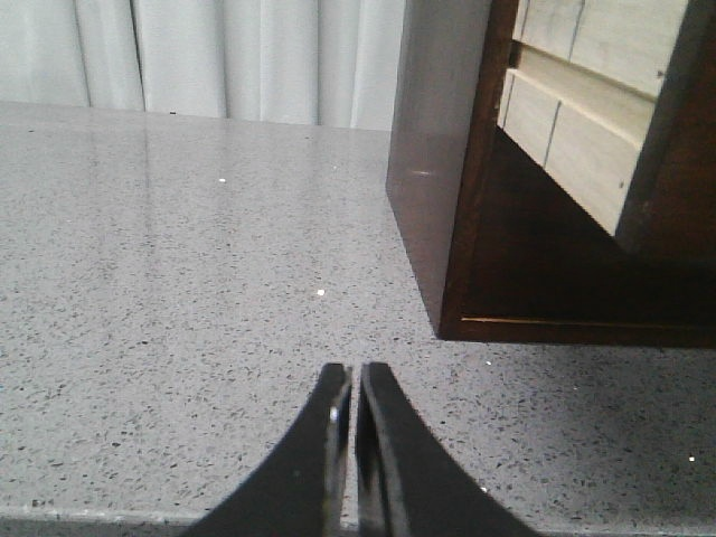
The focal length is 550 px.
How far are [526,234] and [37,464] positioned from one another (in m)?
0.23

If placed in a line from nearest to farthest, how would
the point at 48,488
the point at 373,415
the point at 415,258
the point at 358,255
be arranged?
1. the point at 373,415
2. the point at 48,488
3. the point at 415,258
4. the point at 358,255

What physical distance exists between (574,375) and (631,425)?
36 millimetres

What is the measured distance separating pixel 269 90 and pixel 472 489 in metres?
0.70

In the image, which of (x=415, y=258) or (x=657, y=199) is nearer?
(x=657, y=199)

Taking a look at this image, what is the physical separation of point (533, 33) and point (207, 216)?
0.939 feet

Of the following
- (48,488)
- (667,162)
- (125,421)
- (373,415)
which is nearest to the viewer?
(373,415)

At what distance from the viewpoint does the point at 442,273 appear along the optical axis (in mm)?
284

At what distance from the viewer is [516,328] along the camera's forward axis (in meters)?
0.29

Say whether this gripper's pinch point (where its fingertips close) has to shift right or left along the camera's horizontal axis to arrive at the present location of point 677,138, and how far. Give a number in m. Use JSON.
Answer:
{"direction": "right", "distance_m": 0.072}

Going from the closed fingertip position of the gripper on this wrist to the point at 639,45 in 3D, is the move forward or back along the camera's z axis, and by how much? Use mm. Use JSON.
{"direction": "forward", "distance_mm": 24}

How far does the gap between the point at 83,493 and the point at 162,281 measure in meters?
0.15

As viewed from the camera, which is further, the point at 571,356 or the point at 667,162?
the point at 571,356

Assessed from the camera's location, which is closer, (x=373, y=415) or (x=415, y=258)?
(x=373, y=415)

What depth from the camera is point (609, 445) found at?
0.23m

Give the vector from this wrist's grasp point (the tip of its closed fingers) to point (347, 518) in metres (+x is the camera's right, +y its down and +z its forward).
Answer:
(-0.004, 0.062, 0.077)

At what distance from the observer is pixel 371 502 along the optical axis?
0.09 meters

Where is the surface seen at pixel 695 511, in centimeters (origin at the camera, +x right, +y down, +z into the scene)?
(12.5, 9.9, 20.6)

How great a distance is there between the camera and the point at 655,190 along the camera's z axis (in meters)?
0.13

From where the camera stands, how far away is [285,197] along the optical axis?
0.48 metres

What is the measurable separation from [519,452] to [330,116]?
585mm

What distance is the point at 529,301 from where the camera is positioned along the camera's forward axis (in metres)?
0.28

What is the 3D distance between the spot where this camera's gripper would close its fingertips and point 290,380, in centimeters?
14.5

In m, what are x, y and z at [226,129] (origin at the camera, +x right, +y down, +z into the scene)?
(-0.163, -0.144, 0.681)

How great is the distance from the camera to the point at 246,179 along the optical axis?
0.51 metres

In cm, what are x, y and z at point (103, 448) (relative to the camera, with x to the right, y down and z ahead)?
(-9.7, 7.7, 21.1)

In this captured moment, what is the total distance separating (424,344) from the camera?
29.0 cm
